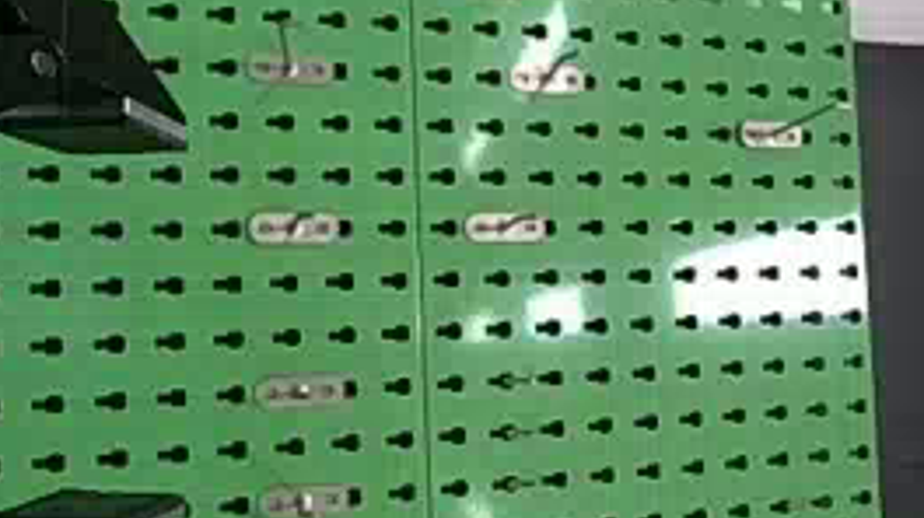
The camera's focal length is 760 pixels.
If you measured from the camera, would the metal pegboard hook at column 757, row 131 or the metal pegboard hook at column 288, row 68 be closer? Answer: the metal pegboard hook at column 288, row 68
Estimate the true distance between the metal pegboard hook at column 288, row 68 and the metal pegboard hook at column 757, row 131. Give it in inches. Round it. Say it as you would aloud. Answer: nineteen inches
